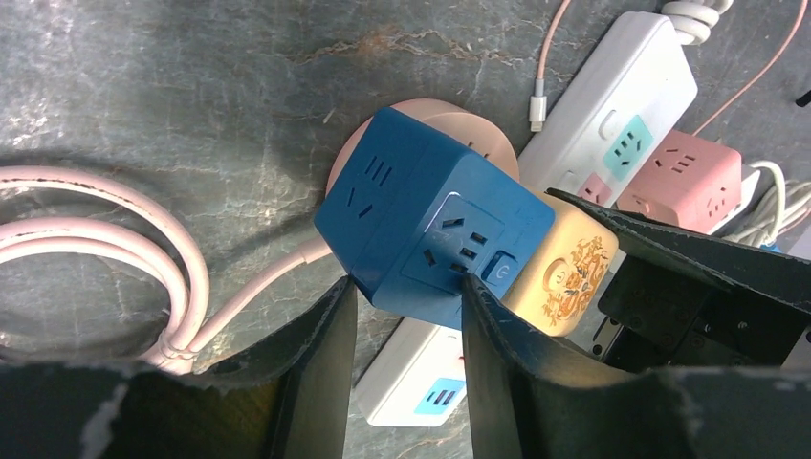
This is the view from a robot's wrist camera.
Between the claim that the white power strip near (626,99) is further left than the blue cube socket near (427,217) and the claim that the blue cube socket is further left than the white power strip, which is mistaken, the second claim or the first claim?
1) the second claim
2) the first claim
2)
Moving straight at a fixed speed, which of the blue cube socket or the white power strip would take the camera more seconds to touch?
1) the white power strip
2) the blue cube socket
1)
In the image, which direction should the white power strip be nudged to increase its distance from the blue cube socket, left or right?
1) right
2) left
1)
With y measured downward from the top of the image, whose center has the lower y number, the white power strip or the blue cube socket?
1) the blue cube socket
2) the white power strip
2)
